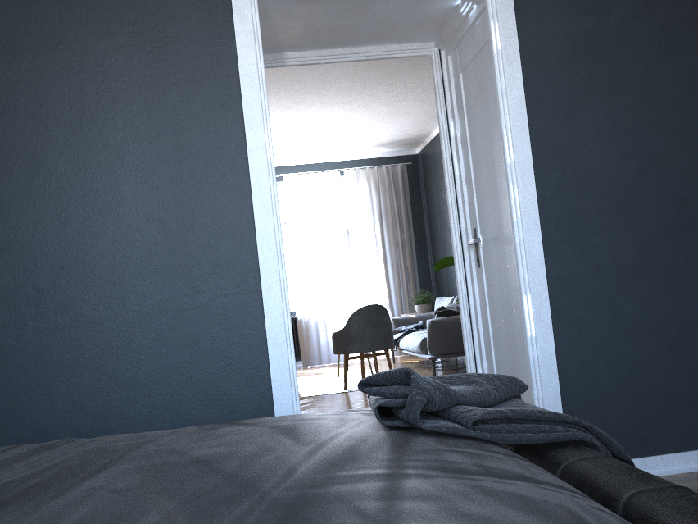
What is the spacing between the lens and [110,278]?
2.85m

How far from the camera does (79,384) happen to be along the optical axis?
9.23 ft

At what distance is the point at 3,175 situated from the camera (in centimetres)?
283

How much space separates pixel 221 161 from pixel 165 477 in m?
1.98

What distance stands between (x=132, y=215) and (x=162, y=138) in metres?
0.33

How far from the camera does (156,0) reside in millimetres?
2948

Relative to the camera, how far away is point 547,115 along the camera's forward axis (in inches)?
123

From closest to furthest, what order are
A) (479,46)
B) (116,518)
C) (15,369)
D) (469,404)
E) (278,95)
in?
(116,518) → (469,404) → (15,369) → (479,46) → (278,95)

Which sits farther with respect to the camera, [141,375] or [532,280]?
[532,280]

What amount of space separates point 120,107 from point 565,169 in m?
1.86

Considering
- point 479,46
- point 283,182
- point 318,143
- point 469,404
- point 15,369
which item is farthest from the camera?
point 283,182

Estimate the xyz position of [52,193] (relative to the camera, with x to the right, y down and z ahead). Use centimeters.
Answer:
(-117, -27, 285)

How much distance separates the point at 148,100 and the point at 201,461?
81.4 inches

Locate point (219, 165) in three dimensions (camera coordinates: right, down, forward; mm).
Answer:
(-522, -391, 2934)

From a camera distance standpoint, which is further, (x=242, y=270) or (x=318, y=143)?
(x=318, y=143)

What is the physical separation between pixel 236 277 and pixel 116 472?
5.69 ft

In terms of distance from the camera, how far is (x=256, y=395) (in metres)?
2.89

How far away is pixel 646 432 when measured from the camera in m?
3.07

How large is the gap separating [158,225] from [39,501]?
1.91m

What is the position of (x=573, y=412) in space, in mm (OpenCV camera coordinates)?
(932, 628, 3039)

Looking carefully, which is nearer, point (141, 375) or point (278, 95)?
point (141, 375)

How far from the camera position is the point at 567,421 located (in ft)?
4.36

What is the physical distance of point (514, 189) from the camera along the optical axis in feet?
10.0
